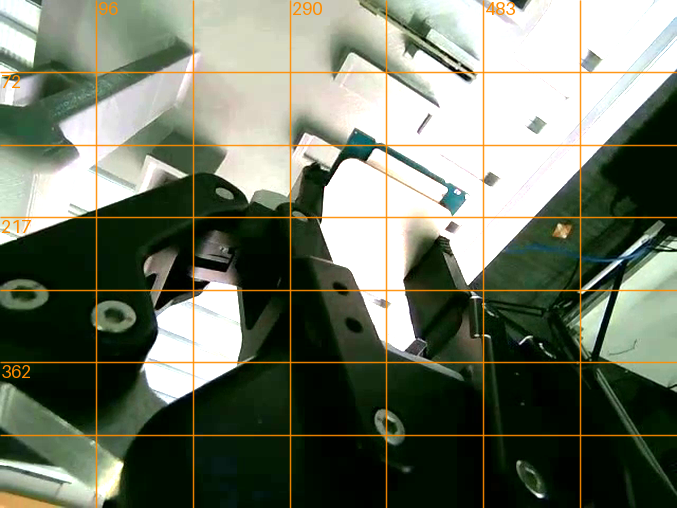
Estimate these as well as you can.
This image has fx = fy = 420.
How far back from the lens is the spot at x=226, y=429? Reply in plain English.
The spot at x=226, y=429 sits about 2.4 in away.
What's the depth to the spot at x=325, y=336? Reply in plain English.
Depth: 3.1 in.
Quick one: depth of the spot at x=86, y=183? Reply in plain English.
The spot at x=86, y=183 sits about 10.5 in away.
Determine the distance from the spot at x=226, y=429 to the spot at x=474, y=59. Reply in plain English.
It comes to 7.7 in.
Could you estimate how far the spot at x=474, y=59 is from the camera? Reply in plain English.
Depth: 7.7 in.
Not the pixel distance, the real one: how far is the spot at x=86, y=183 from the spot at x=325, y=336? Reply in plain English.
approx 10.0 in
